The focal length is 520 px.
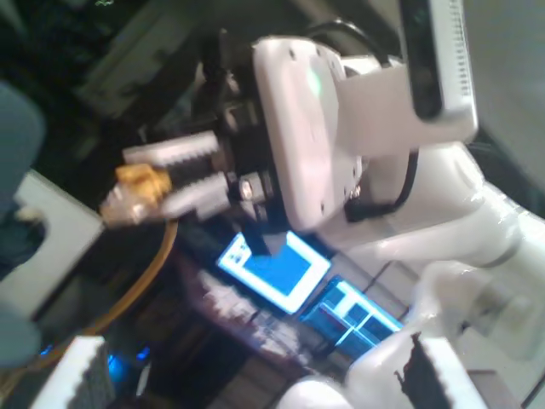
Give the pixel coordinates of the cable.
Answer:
(149,281)

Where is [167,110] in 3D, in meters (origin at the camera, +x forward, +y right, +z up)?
(2.545, -0.519, 0.479)

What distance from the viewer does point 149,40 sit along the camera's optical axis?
274.3 centimetres

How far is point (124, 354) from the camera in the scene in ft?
5.534

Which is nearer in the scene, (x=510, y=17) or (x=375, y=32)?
(x=510, y=17)

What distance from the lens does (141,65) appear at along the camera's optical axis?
2.749m

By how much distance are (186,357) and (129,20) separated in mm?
1734

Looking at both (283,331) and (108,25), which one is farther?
(108,25)

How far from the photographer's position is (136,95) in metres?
2.500

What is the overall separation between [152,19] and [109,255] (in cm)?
126.4

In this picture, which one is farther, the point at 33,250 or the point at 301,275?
the point at 301,275

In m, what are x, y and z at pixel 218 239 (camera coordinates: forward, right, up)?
(2.356, -0.250, -0.139)

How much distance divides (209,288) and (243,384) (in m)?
0.717

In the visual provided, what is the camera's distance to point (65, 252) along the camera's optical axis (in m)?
2.023

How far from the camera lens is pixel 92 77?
2.738m

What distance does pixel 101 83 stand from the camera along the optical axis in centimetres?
274.1

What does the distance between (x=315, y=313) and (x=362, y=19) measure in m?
1.439

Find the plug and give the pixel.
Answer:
[124,207]

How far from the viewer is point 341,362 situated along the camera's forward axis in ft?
7.995
